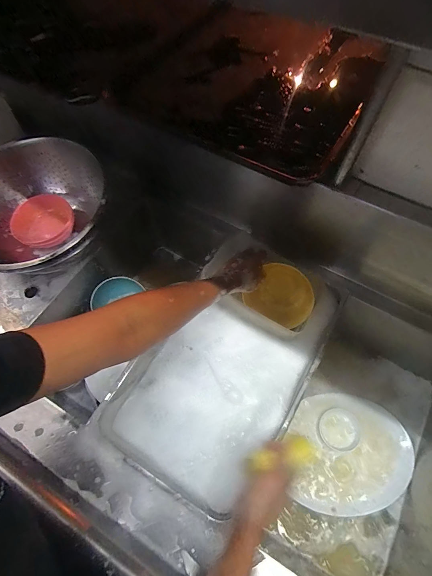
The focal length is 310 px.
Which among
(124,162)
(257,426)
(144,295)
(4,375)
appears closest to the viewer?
(4,375)

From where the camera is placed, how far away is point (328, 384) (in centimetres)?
80.7

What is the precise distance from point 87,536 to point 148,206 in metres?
0.713

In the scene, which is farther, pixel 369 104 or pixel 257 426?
pixel 257 426

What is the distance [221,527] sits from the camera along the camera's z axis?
503 mm

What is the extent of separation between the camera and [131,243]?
936 mm

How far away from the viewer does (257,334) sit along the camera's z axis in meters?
0.676

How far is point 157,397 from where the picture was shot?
0.644 metres

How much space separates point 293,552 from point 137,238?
86.8 centimetres

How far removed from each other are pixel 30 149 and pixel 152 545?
2.704 feet

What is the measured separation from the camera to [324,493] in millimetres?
691

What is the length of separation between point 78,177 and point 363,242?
692mm

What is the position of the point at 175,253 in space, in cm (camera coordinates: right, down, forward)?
(-12.9, -11.1, 100.8)

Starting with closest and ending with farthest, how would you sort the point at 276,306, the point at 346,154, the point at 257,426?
the point at 346,154 → the point at 257,426 → the point at 276,306

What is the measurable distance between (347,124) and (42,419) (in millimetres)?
769

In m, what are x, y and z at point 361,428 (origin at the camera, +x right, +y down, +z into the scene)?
(0.356, 0.346, 0.745)

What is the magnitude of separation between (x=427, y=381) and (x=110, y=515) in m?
0.786

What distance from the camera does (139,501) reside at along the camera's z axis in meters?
0.526

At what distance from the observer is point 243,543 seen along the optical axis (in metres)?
0.391

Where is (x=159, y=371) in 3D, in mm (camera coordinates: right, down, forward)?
(-122, 181, 667)

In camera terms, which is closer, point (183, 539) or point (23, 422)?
point (183, 539)

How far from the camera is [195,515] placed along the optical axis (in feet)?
1.681

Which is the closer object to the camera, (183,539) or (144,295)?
(144,295)
